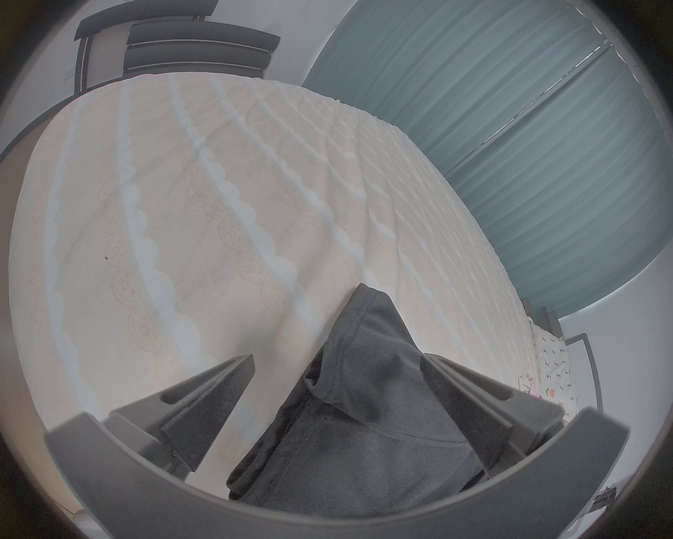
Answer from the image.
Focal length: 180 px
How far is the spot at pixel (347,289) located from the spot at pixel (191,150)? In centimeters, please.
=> 20.6cm
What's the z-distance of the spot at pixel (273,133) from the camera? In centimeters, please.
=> 21.1cm
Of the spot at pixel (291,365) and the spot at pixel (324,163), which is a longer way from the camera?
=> the spot at pixel (324,163)
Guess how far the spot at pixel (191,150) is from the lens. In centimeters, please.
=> 12.9cm
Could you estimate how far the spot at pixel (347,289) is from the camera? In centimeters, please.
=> 15.8cm
